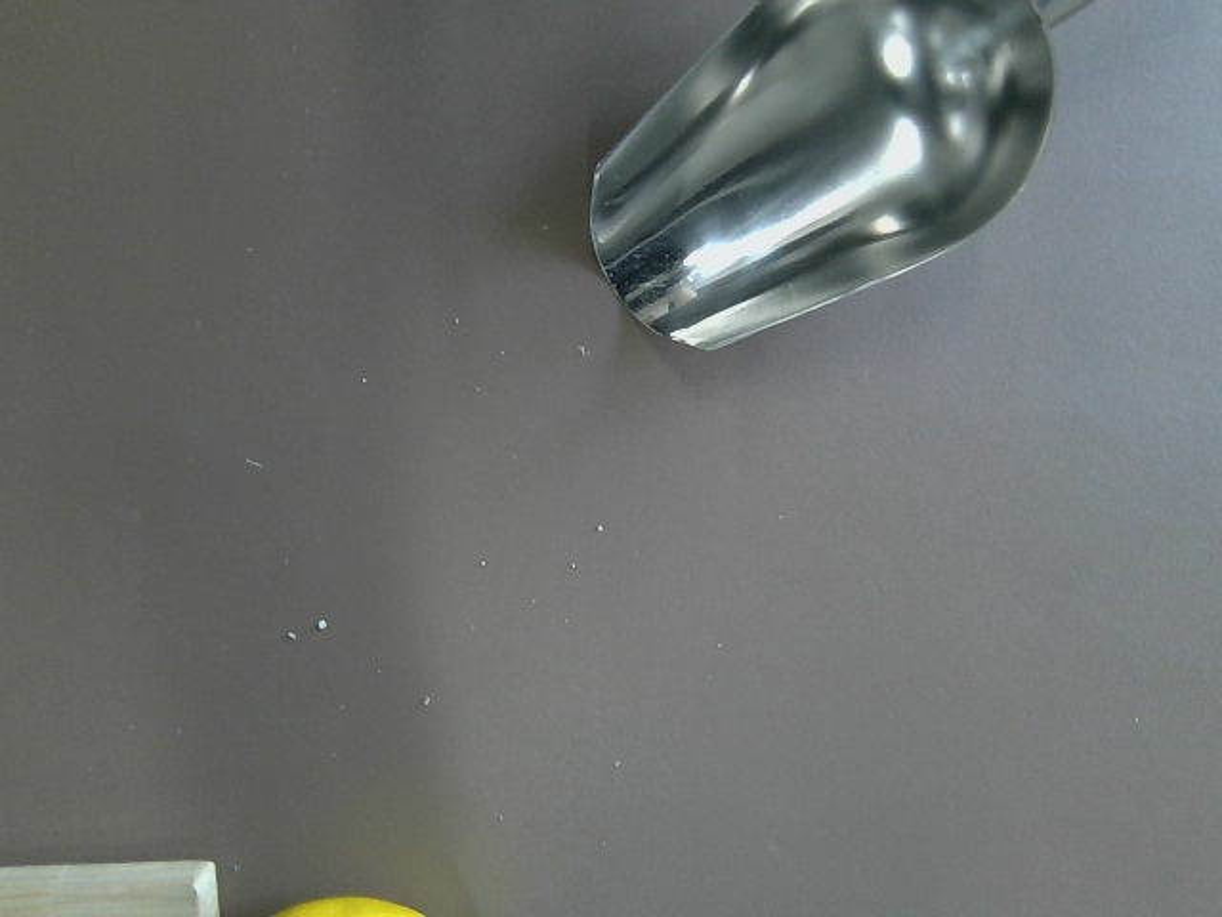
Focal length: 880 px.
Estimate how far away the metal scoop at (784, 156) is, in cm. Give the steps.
Real size ~ 14.9 cm
Edge pixels: (593, 237), (1049, 45)
Apparent size = sqrt((1049 - 593)**2 + (237 - 45)**2) = 495 px
Depth = focal length * real size / apparent size = 880 * 14.9 / 495 = 26.5 cm
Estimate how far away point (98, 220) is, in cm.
29.1
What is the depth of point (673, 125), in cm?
27.7
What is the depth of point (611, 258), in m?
0.297
